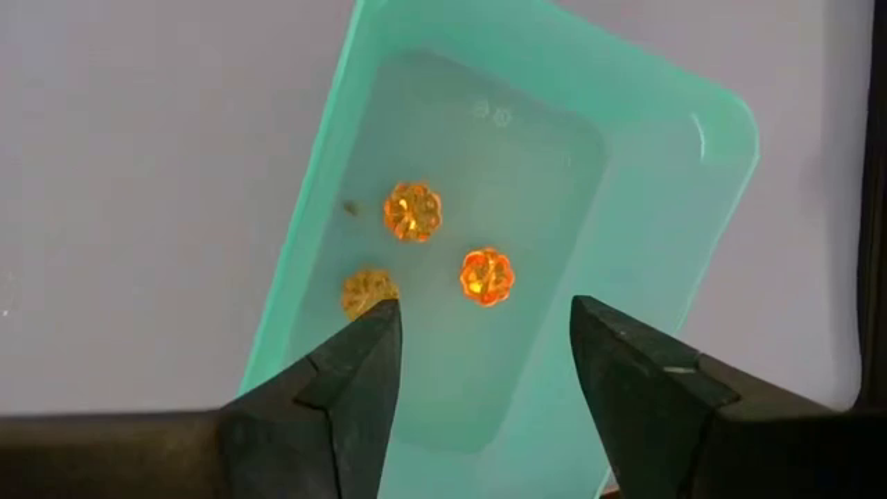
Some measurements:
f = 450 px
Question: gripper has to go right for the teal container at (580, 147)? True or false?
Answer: true

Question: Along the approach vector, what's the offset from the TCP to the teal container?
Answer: Roughly 10.1 cm.

